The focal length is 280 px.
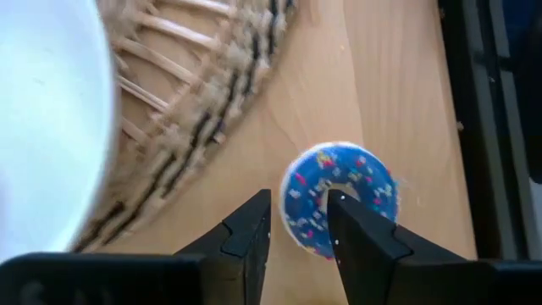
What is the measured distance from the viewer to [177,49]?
4.84 inches

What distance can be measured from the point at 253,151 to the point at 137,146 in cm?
5.0

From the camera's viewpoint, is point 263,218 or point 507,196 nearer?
point 263,218

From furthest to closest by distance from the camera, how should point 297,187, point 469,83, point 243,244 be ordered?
point 469,83 > point 297,187 > point 243,244

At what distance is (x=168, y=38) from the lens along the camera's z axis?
123 mm

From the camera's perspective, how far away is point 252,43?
12.4cm

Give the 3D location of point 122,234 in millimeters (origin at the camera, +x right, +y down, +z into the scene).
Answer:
(-66, 34, 118)

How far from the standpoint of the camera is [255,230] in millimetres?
71

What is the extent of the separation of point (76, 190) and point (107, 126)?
0.034 m

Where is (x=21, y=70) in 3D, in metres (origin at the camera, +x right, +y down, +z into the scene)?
(-0.106, -0.036, 0.115)

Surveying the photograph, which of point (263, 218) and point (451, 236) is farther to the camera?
point (451, 236)

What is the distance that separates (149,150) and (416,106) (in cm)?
12.4

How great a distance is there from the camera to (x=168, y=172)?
118 mm

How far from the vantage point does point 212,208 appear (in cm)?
12.4

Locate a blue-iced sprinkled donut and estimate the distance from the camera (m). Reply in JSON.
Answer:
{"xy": [351, 191], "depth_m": 0.106}

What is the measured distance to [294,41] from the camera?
0.416ft

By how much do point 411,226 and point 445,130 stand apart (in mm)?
49

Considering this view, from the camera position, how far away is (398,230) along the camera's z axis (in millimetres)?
71
